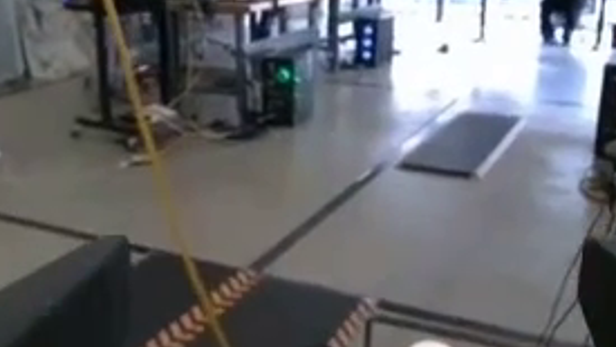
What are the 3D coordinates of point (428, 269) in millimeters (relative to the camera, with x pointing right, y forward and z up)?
(471, 2883, -377)

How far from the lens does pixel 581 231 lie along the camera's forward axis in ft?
10.67

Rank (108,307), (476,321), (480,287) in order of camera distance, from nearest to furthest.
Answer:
(108,307) < (476,321) < (480,287)

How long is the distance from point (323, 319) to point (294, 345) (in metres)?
0.19

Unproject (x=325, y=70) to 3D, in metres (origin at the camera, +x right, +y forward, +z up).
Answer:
(0.142, 6.075, 0.865)

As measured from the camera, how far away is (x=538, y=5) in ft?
17.83

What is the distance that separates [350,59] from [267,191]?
263.2 centimetres

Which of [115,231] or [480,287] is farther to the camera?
[115,231]

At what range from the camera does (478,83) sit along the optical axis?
223.10 inches

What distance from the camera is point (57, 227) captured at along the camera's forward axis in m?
3.29

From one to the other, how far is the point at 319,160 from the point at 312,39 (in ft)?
4.54

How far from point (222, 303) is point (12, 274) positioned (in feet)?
2.97

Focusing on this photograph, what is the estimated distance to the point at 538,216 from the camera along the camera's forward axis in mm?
3414

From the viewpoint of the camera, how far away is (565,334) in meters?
2.44

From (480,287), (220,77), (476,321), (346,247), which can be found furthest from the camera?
(220,77)

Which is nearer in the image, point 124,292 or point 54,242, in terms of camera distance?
point 124,292

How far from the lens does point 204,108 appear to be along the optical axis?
4883 millimetres

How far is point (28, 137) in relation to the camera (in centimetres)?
461.7

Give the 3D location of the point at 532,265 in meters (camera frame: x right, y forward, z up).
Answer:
(0.889, 2.935, -0.365)

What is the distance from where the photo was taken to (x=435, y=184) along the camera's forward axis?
379.7 centimetres

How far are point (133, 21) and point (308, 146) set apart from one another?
1.47 meters

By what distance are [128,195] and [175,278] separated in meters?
1.00

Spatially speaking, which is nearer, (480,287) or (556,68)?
(480,287)
